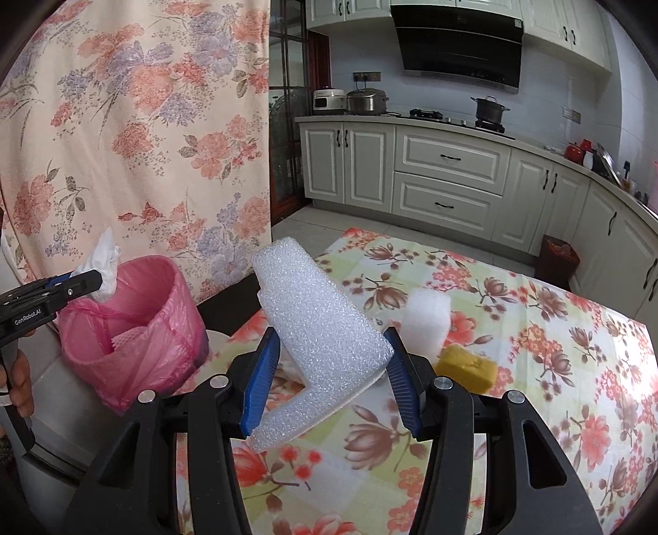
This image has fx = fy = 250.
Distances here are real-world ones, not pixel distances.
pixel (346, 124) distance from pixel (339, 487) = 1813 mm
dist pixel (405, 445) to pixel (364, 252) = 335 mm
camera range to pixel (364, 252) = 462 mm
